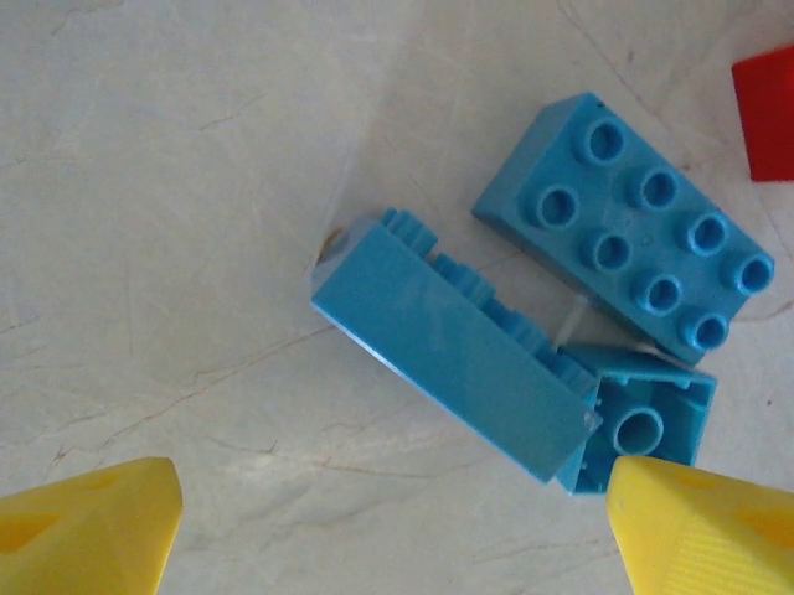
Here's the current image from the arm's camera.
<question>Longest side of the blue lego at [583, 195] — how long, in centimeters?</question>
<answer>About 6.5 cm, I think.</answer>
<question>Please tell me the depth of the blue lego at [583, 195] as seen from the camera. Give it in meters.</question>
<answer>Approximately 0.102 m.</answer>
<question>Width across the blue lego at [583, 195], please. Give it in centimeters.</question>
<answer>It's about 3.1 cm across.</answer>
